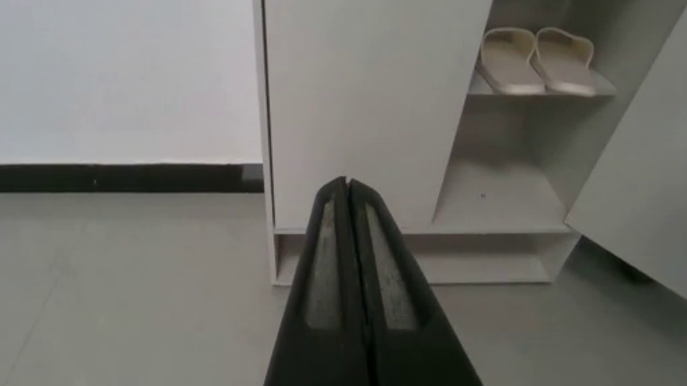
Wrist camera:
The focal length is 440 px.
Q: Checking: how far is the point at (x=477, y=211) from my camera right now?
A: around 26.7 inches
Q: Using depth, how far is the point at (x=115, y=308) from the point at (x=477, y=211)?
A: around 22.0 inches
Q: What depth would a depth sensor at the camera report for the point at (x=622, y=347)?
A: around 26.5 inches
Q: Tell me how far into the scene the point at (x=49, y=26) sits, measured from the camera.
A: around 25.3 inches
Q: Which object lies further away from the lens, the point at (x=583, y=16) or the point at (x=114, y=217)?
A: the point at (x=114, y=217)
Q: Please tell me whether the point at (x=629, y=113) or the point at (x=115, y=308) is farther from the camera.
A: the point at (x=115, y=308)
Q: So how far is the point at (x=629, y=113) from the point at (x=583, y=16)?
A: around 7.5 inches
